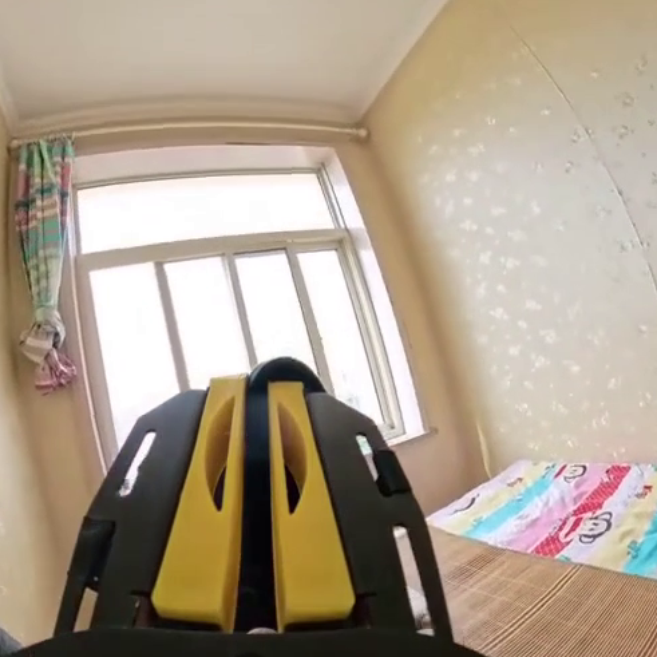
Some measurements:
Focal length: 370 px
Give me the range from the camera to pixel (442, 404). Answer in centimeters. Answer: 226.9cm
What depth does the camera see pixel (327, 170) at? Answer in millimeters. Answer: 2679mm
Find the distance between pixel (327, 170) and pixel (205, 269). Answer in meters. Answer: 1.224m
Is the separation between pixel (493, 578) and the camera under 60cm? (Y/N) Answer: N
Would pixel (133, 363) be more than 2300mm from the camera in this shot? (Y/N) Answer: N
